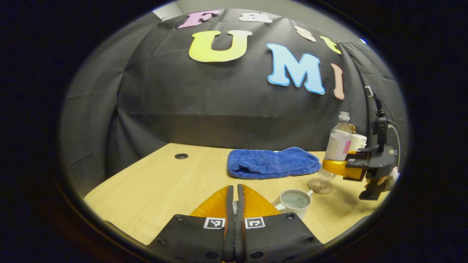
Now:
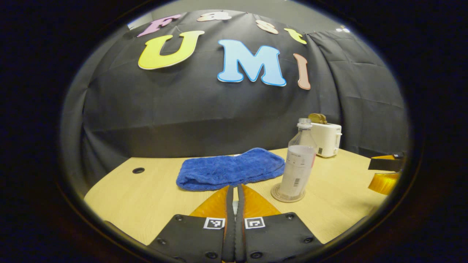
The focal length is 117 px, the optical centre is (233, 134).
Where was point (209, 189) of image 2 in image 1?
[258, 177]
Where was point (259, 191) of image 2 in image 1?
[298, 183]
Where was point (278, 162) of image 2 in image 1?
[314, 160]
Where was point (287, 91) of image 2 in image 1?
[324, 99]
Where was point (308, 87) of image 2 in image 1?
[342, 97]
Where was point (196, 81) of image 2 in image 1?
[248, 79]
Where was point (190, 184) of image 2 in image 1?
[241, 172]
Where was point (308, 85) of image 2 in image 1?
[342, 95]
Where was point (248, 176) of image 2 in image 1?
[290, 169]
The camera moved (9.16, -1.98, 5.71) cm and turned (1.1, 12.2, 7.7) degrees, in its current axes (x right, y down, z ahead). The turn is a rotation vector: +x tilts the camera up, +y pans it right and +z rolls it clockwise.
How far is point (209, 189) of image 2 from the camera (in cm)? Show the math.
Same point in image 1: (258, 177)
Lens distortion: too large to triangulate
Depth ≈ 28.8 cm
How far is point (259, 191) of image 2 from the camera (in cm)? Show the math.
Same point in image 1: (298, 183)
Lens distortion: too large to triangulate
Depth ≈ 28.3 cm
